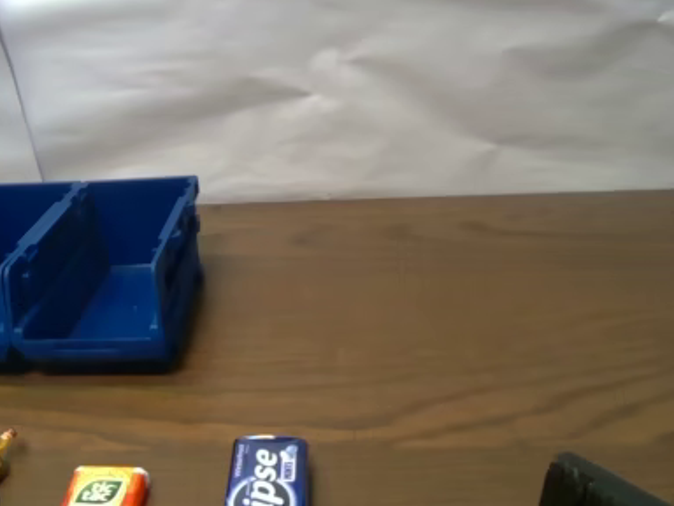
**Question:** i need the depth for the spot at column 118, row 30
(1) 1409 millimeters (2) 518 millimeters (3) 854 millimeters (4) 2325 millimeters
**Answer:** (2)

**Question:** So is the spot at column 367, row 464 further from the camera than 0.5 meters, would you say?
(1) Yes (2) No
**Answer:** (2)

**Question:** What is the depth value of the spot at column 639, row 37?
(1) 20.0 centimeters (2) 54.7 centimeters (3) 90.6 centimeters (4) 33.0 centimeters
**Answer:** (2)

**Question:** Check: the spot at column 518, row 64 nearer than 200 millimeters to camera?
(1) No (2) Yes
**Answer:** (1)

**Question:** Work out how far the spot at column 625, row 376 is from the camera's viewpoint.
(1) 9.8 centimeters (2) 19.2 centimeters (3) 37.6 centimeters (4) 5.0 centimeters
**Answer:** (3)

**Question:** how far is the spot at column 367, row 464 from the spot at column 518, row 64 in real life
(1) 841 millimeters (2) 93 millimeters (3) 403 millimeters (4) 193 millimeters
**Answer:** (3)

